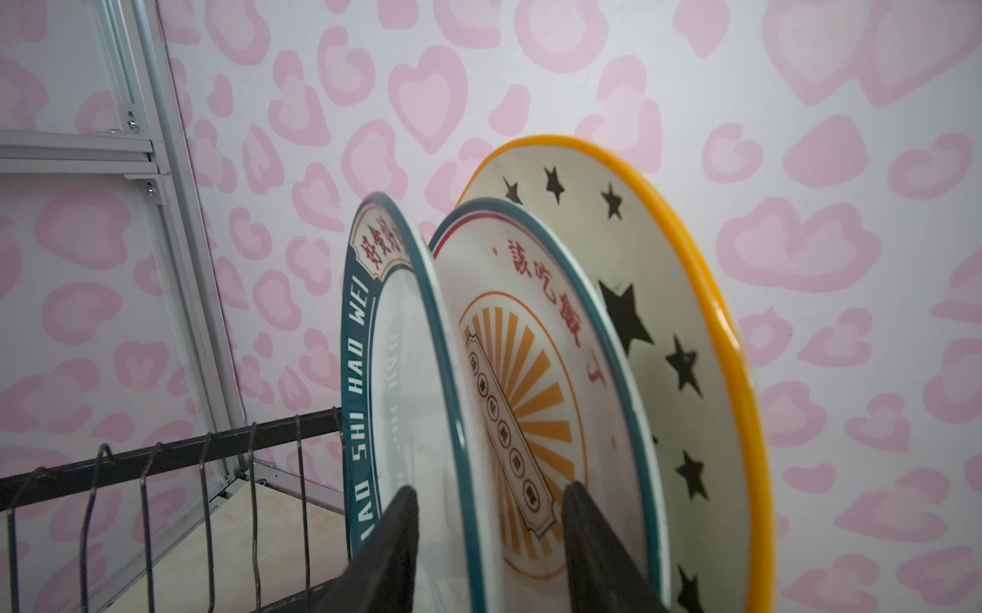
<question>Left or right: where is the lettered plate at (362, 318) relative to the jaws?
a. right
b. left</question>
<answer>b</answer>
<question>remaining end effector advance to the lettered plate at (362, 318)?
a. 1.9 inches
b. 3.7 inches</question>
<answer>b</answer>
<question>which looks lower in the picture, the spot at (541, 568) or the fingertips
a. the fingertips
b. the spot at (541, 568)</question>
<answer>b</answer>
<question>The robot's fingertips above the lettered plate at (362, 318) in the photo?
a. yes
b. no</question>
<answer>b</answer>
